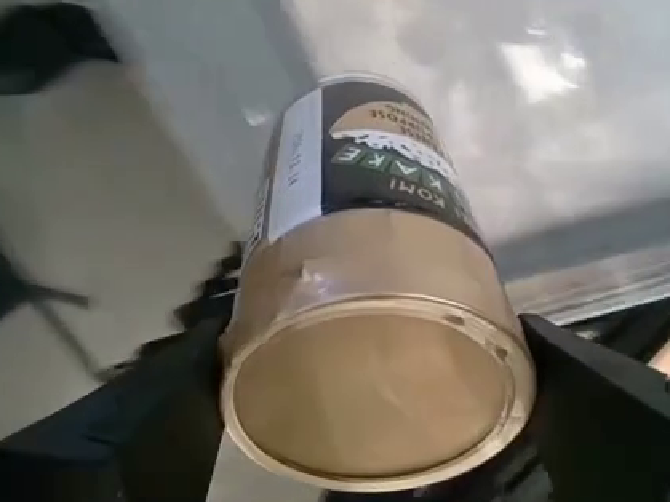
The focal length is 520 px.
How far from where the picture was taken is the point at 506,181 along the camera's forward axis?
34.7cm

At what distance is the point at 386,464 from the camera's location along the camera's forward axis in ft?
0.366

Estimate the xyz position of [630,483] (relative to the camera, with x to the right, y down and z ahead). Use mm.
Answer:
(40, 31, 70)

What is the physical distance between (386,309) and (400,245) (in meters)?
0.014

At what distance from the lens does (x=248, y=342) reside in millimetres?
89

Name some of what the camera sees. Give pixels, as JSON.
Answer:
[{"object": "clear glossy plastic tray", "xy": [574, 138]}]

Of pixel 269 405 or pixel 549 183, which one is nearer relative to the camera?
pixel 269 405

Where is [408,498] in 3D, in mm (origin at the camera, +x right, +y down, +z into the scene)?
(32, 109, 230)

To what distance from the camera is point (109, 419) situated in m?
0.064

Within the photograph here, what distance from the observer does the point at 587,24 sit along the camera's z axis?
291 millimetres

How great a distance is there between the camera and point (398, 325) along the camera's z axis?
0.096m

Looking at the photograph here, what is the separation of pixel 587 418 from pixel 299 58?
305 mm

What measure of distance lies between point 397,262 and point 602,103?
11.03 inches

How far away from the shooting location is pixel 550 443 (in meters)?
0.090

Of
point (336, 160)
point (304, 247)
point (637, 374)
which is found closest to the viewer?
point (637, 374)

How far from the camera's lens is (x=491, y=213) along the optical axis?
361 millimetres

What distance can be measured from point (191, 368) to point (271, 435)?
3.2cm

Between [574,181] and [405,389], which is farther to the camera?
[574,181]
